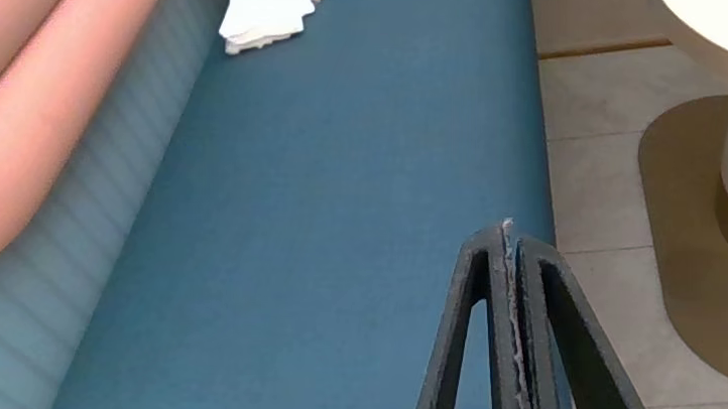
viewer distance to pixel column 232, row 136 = 1.00 m
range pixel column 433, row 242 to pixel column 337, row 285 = 0.12 m
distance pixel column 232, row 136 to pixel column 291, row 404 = 0.47 m
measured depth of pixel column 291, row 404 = 0.64 m
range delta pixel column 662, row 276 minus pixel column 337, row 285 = 0.31 m
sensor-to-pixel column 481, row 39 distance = 0.99 m
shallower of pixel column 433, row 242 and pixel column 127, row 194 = pixel column 433, row 242
